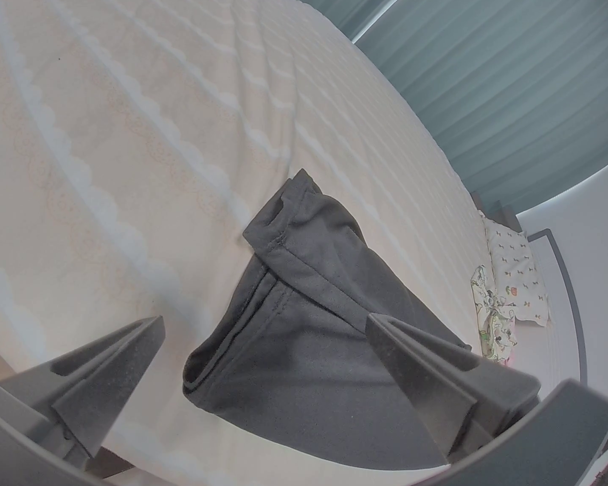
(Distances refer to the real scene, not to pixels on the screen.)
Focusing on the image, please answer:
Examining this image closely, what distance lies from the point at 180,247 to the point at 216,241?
0.025 metres

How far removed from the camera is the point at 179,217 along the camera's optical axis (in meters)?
0.128

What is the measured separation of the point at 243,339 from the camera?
0.124m

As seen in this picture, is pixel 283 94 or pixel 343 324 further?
pixel 283 94

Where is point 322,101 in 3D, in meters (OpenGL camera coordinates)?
(0.037, 0.227, -0.318)

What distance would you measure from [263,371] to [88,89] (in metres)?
0.243

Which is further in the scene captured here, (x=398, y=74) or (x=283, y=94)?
(x=398, y=74)

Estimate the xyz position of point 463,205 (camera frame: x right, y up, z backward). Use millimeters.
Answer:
(761, 154, -935)

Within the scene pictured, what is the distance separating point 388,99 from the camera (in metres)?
0.682

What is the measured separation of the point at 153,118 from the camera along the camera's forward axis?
0.129 metres

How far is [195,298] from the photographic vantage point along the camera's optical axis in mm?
122

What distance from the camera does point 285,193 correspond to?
0.575 ft

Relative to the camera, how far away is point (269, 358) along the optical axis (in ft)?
0.431

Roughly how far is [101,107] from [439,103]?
5.651 ft

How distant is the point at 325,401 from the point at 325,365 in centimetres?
2.9

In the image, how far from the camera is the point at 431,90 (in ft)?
3.770

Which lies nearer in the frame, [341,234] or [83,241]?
[83,241]

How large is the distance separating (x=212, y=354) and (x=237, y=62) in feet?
1.007

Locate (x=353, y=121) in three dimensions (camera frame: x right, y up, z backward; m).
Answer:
(0.099, 0.220, -0.370)

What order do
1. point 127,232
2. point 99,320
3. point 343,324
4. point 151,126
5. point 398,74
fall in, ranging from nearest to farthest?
point 99,320 < point 127,232 < point 151,126 < point 343,324 < point 398,74

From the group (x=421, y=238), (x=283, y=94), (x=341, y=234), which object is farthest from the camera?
(x=421, y=238)

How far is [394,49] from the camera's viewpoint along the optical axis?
103.9 centimetres

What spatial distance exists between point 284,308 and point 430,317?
0.222 metres
